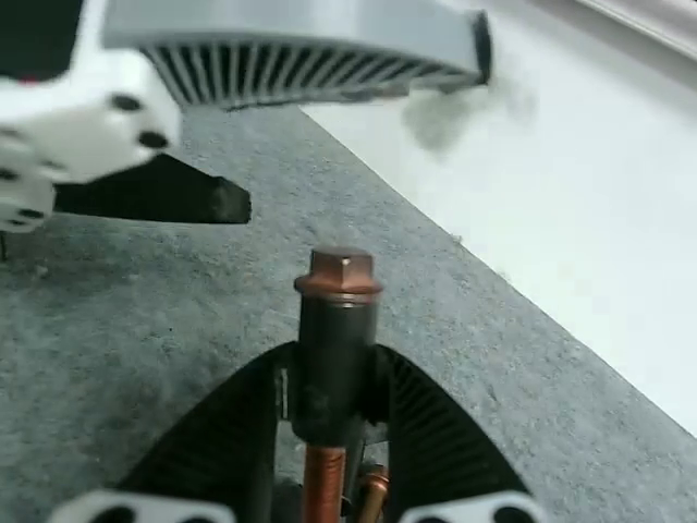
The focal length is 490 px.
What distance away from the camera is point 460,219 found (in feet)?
1.741

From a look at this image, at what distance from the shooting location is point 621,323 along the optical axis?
45.1 centimetres

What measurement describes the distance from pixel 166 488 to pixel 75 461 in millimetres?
152

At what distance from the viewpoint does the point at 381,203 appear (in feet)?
1.727

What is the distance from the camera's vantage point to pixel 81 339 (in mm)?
237

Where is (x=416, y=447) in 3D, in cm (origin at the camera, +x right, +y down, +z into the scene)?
(1.0, 3.4, 9.0)

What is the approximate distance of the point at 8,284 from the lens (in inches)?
9.57

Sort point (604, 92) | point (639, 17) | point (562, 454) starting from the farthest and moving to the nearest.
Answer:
point (604, 92)
point (639, 17)
point (562, 454)

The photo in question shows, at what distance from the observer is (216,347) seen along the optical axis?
10.57 inches

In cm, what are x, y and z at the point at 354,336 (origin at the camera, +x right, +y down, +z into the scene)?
(-0.2, 1.6, 10.8)

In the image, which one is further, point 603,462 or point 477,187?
point 477,187

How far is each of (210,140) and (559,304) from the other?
37.2 cm

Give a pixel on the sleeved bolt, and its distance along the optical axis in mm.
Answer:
(335, 328), 107 mm

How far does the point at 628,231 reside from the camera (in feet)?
1.431

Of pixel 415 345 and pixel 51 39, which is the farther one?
pixel 415 345

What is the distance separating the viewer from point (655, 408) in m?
0.436

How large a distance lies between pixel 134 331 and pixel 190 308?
0.117ft

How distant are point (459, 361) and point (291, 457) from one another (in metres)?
0.165
